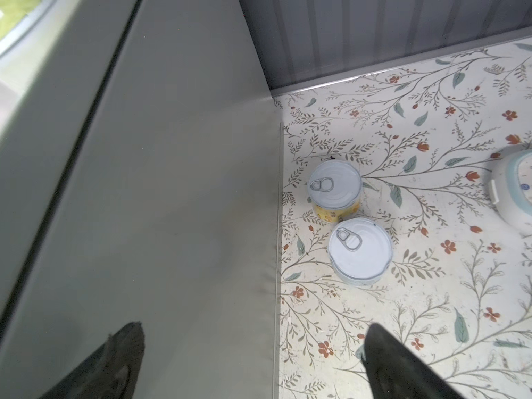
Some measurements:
[INFO] the plain-lidded can seen at <336, 183> distance along gripper axis: 9.8 inches.
[INFO] left or right from the gripper to the clock: Right.
[INFO] gripper approach offset of the clock: 7.3 inches.
